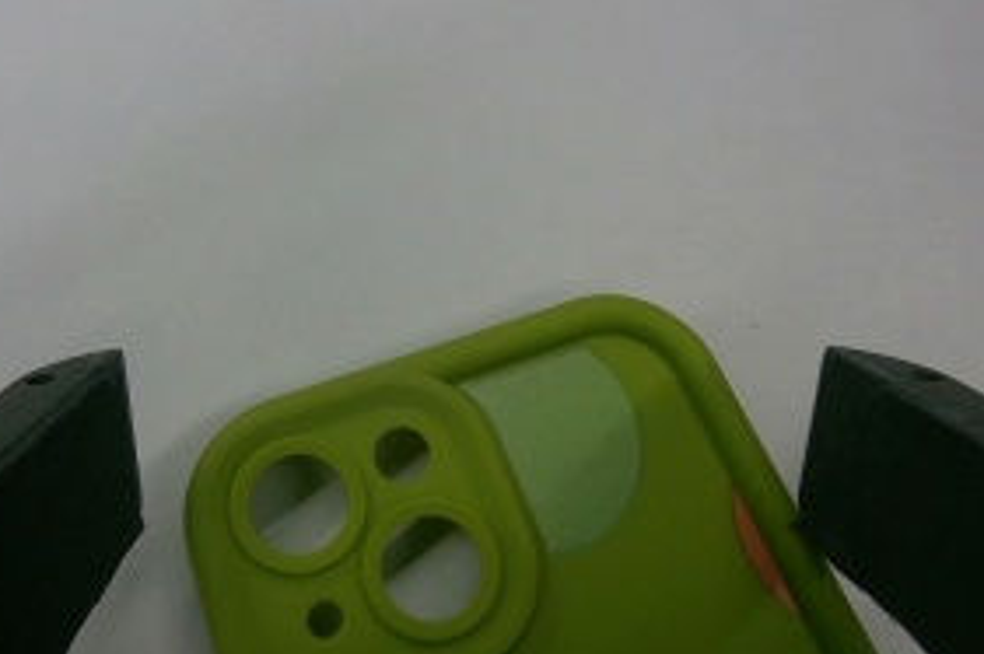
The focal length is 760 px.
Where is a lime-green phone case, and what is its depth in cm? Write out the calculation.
Location: (506, 564)
Endpoints: (187, 522), (789, 522)
Size in pixels = 789 - 187 = 602 px
Real size ≈ 7.6 cm
Distance = focal length * real size / size in pixels = 760 * 7.6 / 602 = 9.6 cm
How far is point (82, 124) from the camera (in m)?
0.129
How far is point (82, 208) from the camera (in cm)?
12.3
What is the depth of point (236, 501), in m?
0.095
